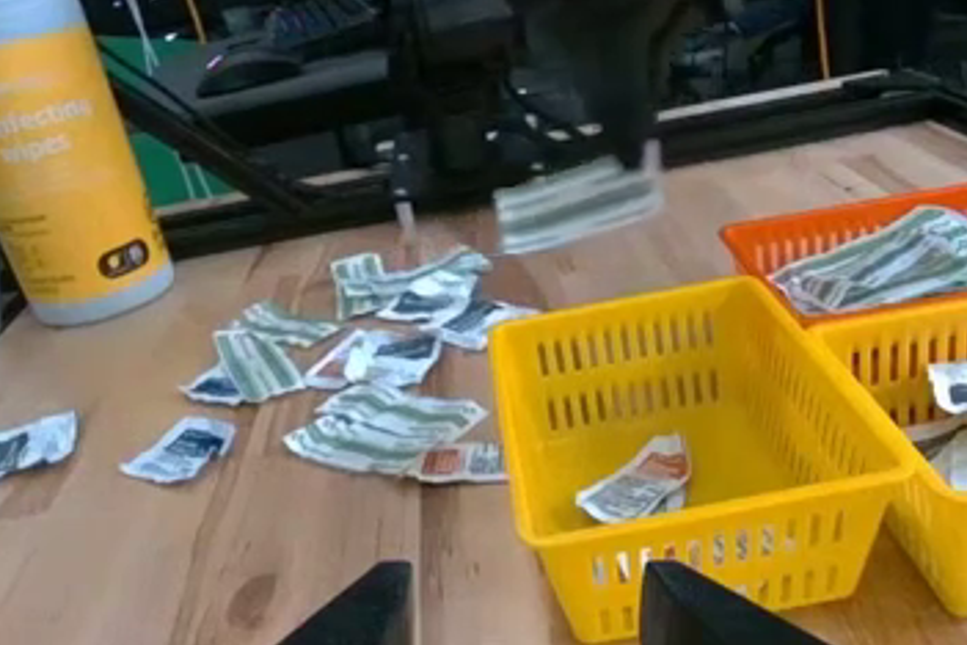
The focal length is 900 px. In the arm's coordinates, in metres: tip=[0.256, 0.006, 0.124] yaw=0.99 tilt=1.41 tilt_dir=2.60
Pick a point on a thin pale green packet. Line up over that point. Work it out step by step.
Thin pale green packet: pixel (582, 205)
Spot straight below the gripper: below the picture
Gap right in the picture: about 0.040 m
Gap up in the picture: about 0.351 m
Picture right, in the arm's axes = (cos(yaw), sin(yaw)) = (cos(0.99), sin(0.99)) = (0.549, 0.836)
Picture up, in the arm's axes = (-sin(yaw), cos(yaw)) = (-0.836, 0.549)
Move = gap right * picture right + gap up * picture up = 0.040 * (0.549, 0.836) + 0.351 * (-0.836, 0.549) = (-0.271, 0.226) m
New position = tip + move = (0.256, 0.006) + (-0.271, 0.226) = (-0.015, 0.232) m
Length of the move = sqrt((-0.271)^2 + 0.226^2) = 0.353 m
Lined up before the move (within 0.02 m)? 0.353 >= 0.02, so no
